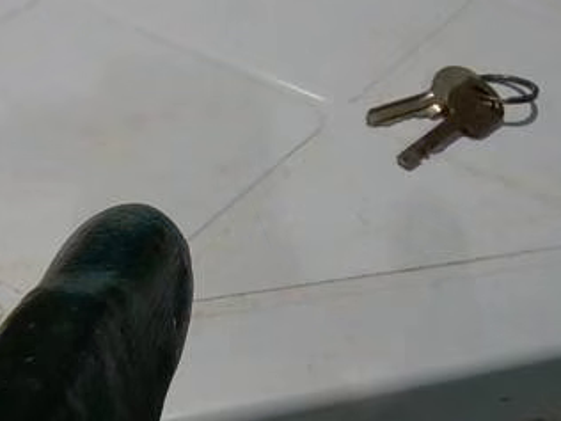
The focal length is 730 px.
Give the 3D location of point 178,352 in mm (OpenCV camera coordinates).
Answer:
(-14, 20, 101)

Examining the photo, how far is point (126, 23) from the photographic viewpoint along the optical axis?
277mm

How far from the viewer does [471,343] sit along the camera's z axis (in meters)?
0.189

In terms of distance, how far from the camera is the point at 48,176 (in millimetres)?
222

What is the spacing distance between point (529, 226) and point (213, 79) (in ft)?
0.393

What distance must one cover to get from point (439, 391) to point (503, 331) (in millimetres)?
26

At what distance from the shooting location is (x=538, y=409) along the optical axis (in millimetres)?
195

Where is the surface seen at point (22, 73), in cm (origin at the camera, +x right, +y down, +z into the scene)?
(-8.5, -4.5, 25.3)

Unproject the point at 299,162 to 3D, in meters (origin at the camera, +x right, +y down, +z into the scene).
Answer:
(0.007, -0.015, 0.232)

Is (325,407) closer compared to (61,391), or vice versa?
(61,391)

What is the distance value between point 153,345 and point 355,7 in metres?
0.237

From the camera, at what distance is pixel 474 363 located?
0.185 meters

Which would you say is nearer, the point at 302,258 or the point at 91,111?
the point at 302,258

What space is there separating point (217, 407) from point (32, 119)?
0.382ft

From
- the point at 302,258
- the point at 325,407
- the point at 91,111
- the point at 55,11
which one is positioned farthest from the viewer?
the point at 55,11

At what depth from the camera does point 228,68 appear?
0.862 ft

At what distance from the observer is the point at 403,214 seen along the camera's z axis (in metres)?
0.220

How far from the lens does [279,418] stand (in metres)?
0.176

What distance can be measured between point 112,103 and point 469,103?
0.121 meters

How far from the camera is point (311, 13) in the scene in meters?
0.292

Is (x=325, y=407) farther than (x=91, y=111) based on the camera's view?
No

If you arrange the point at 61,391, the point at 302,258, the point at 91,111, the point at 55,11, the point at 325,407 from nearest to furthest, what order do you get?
the point at 61,391
the point at 325,407
the point at 302,258
the point at 91,111
the point at 55,11

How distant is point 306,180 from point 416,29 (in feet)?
0.334
